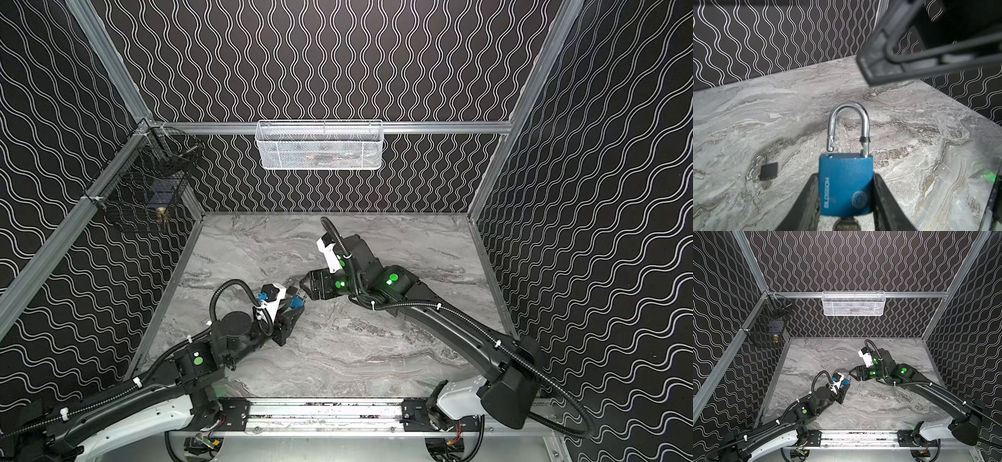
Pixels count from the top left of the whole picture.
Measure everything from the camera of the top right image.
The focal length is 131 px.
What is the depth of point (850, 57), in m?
0.735
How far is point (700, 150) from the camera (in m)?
0.298
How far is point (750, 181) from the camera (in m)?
0.270
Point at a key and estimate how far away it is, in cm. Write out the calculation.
Location: (846, 225)
Edges: (833, 225), (859, 225)
Size in pixels = 859 − 833 = 26 px
Actual size ≈ 1.7 cm
Distance from the camera = focal length × actual size / size in pixels = 131 × 1.7 / 26 = 8.6 cm
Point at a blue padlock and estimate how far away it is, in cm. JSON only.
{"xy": [845, 193], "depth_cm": 8.4}
